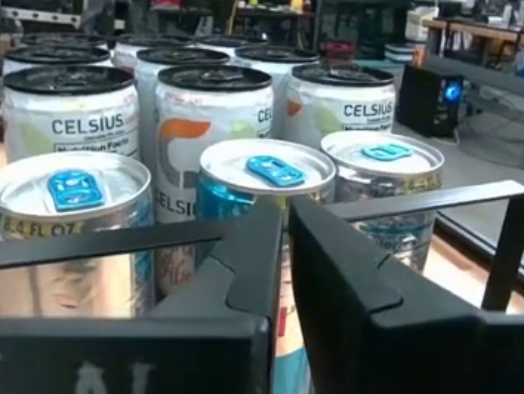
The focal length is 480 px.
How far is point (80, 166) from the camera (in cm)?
18.2
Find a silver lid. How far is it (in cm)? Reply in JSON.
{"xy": [347, 145], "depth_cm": 21.2}
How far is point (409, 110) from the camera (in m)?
3.637
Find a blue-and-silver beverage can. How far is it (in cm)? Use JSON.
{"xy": [67, 193], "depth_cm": 16.2}
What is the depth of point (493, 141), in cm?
332.0
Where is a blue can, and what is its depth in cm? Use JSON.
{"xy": [252, 168], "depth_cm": 18.3}
